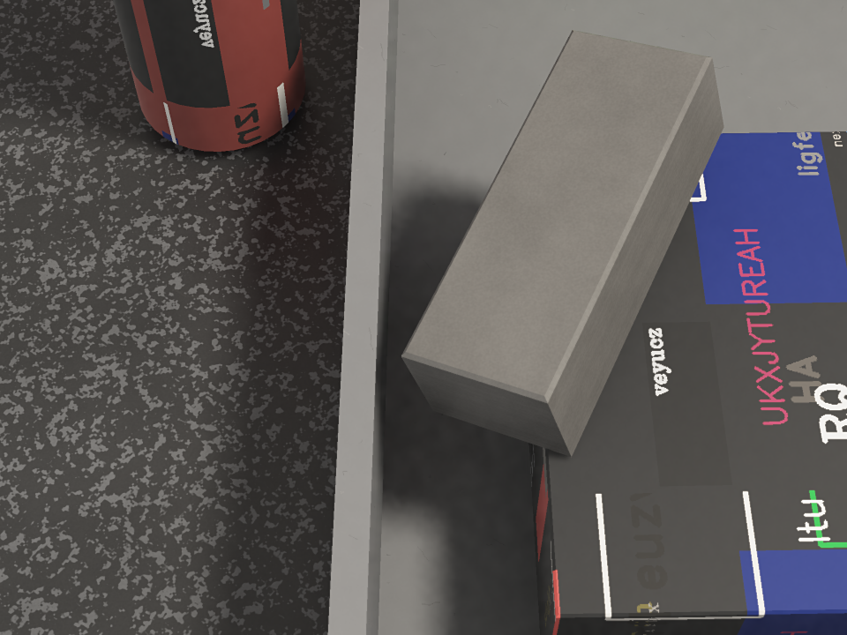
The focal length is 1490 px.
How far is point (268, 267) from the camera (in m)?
0.541
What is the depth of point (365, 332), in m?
0.439
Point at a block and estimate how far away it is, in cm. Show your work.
Pixel: (568, 241)
Opposite edges: (477, 425), (652, 46)
Apparent size = √((652 - 477)² + (425 - 46)²) = 417 px
Real size ≈ 12.6 cm
Distance = focal length × real size / apparent size = 1490 × 12.6 / 417 = 45.0 cm
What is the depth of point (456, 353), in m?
0.415
